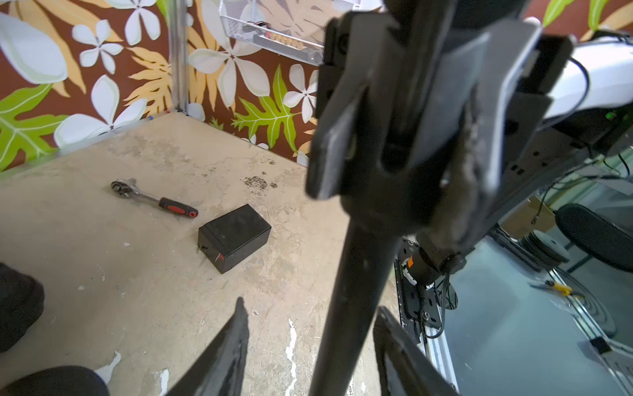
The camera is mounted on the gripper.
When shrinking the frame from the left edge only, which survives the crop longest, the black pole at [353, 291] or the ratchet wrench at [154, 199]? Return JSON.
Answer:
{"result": "the black pole"}
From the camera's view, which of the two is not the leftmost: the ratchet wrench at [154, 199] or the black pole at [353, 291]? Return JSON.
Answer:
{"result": "the black pole"}
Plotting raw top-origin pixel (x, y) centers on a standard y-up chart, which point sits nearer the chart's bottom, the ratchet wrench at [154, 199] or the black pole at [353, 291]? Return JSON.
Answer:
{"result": "the ratchet wrench"}
